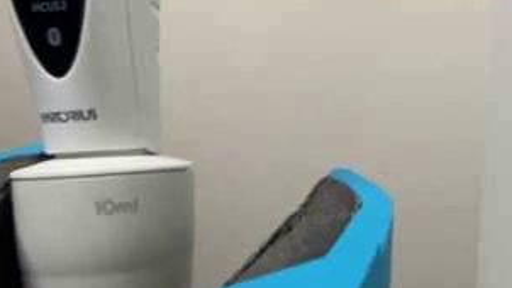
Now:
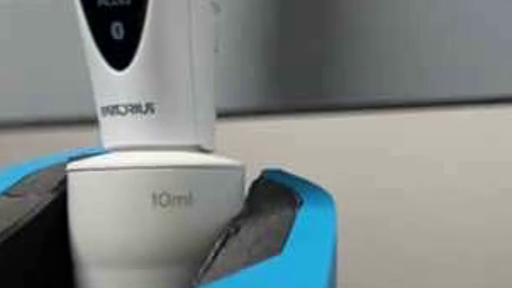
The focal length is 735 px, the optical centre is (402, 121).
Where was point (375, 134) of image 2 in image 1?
[324, 80]
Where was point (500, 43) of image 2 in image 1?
out of view
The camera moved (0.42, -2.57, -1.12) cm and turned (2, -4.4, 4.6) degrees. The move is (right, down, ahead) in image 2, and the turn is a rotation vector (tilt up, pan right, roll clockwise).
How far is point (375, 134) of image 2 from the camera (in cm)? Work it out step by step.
Same point in image 1: (324, 80)
Lens distortion: small
With the camera's turn undone = (324, 80) rotated by (-2, 4.4, -4.6) degrees = (379, 110)
Shift in y = 110 - 134 = -24 px
Pixels from centre = 110 - 121 = -11 px
Depth = (focal length * move down - pixels from centre * move ahead) / shift = (735 * (-2.57) - (-11) * (-1.12)) / (-24) = (-1888.95 - 12.32) / (-24) = -1901.27 / (-24) = 79.2 cm
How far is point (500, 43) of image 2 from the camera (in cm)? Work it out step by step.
Same point in image 1: out of view, so can't triangulate
Estimated depth ~ 18.4 cm
